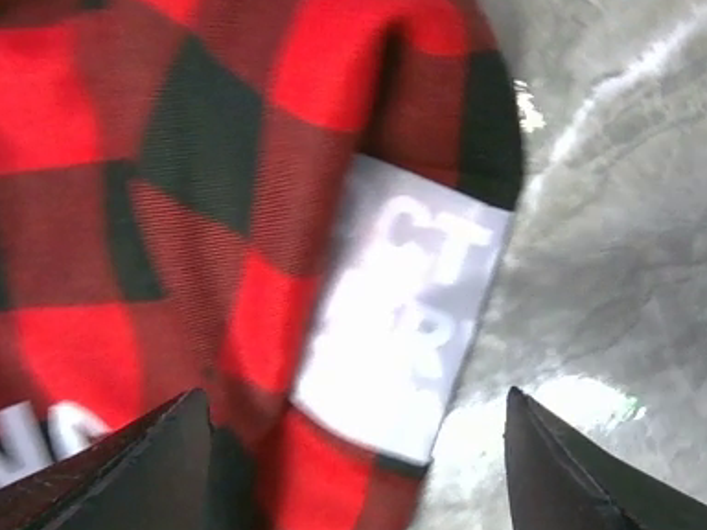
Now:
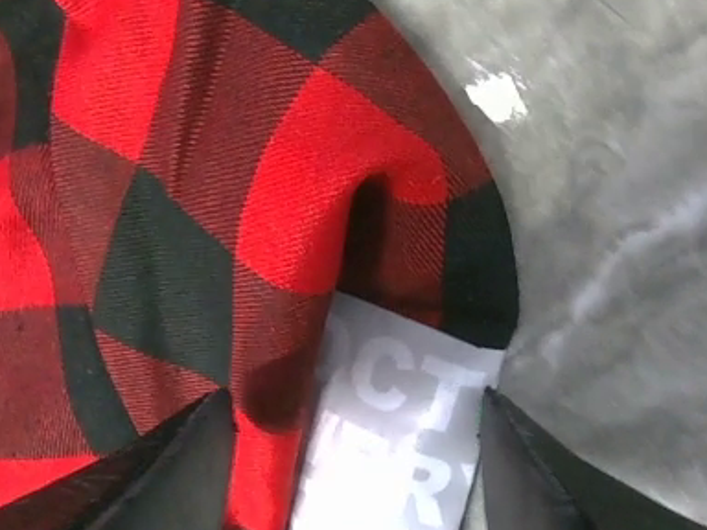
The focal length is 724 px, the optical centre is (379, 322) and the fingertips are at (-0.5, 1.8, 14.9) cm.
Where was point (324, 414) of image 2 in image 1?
[338, 272]
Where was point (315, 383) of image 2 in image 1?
[332, 241]
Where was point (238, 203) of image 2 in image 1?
[273, 65]
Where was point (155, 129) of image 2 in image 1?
out of view
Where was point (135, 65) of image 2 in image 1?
out of view
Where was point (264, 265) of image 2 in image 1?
[292, 126]
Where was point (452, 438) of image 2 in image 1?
[457, 293]
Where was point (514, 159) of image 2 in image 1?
[509, 14]
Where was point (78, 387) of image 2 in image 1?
[112, 238]
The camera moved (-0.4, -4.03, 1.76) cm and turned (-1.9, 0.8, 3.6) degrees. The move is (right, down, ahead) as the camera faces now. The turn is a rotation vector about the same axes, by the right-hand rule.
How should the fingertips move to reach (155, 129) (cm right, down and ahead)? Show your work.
In image 1: out of view, so can't triangulate
Depth ≈ 14.3 cm
Right of the camera = (x − centre x) × depth / focal length = (155 − 379) × 14.3 / 724 = -4.4 cm
Down from the camera = (y − centre y) × depth / focal length = (129 − 322) × 14.3 / 724 = -3.8 cm
Offset = (right, down, depth) − fingertips = (-4.4, -3.8, 14.3) − (-0.5, 1.8, 14.9) = (-3.9, -5.6, -0.6) cm
Between the fingers? no
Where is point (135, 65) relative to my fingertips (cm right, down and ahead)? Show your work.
In image 1: out of view, so can't triangulate
Depth ≈ 14.1 cm
Right of the camera = (x − centre x) × depth / focal length = (135 − 379) × 14.1 / 724 = -4.8 cm
Down from the camera = (y − centre y) × depth / focal length = (65 − 322) × 14.1 / 724 = -5.0 cm
Offset = (right, down, depth) − fingertips = (-4.8, -5.0, 14.1) − (-0.5, 1.8, 14.9) = (-4.3, -6.8, -0.8) cm
Between the fingers? no
